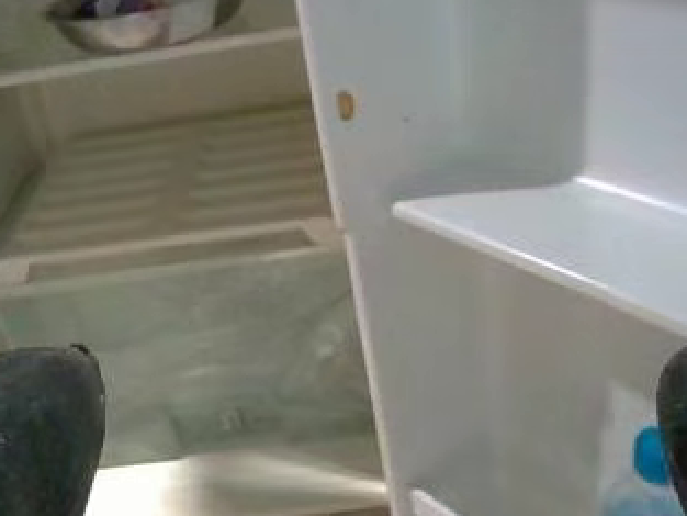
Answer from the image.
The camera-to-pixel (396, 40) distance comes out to 45.5 cm.
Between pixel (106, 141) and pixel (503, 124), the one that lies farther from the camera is pixel (106, 141).
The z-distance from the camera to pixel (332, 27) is 43.8 cm.
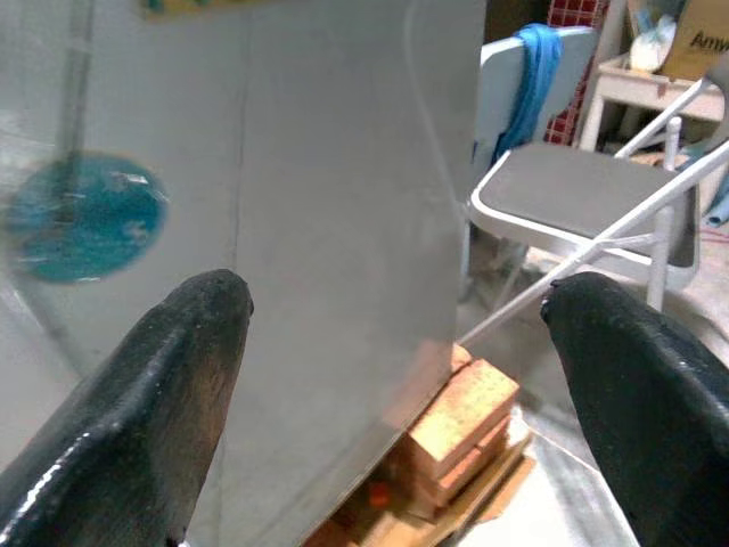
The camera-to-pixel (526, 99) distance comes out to 94.2 cm.
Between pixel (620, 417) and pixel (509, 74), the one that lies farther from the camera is pixel (509, 74).
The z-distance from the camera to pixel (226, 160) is 25.4 cm.
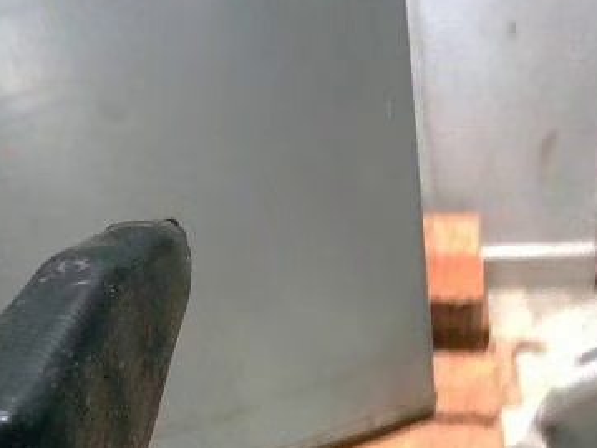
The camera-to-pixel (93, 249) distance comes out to 8.4 cm.
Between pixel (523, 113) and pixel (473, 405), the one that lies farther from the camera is pixel (523, 113).
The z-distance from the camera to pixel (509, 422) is 98.6 cm.
